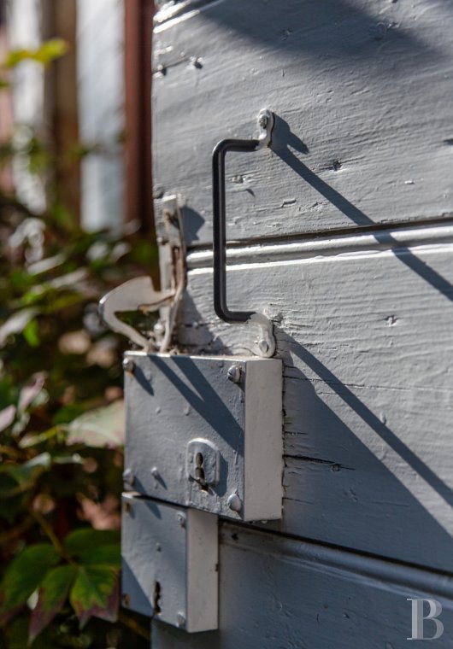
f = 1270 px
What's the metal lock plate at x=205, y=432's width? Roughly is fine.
13 centimeters
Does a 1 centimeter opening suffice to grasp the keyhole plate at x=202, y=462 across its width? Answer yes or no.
no
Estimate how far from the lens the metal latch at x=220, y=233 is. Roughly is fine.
88 centimeters
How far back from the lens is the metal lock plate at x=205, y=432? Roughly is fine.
90 centimeters
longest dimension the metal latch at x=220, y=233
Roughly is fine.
17 centimeters
